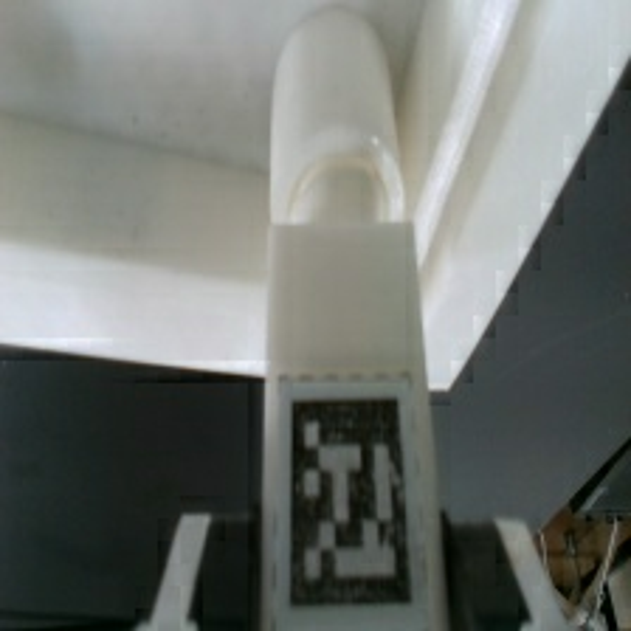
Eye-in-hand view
depth of the spot at <246, 474>: 9.5 inches
distance from camera to the spot at <136, 539>: 11.0 inches
distance from camera to the spot at <561, 485>: 10.6 inches
the spot at <477, 164> to the spot at <136, 539> straight line: 9.9 inches
the spot at <477, 164> distance from lens: 4.1 inches
